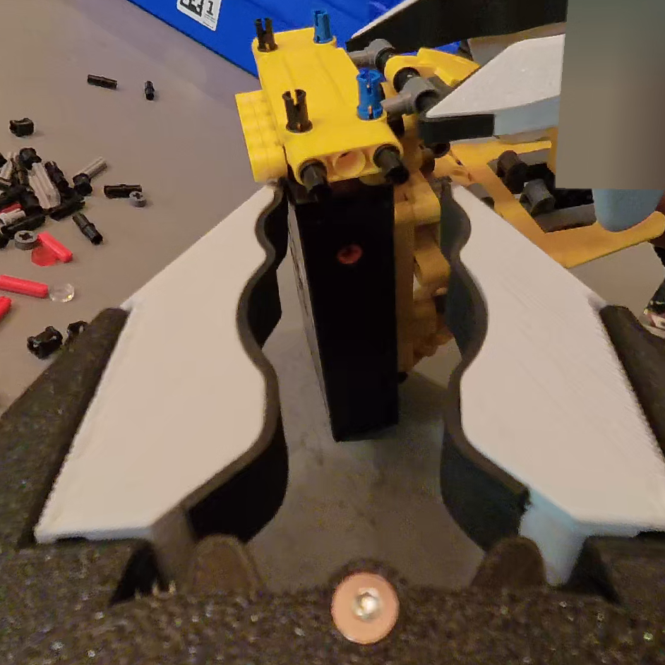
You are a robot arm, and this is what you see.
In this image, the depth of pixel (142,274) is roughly 23.3 centimetres.
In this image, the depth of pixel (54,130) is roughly 28.2 centimetres.
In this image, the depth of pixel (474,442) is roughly 7.4 centimetres.
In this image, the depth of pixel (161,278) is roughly 10.1 centimetres.
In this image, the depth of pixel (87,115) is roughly 30.1 centimetres.
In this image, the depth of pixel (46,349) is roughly 19.2 centimetres.
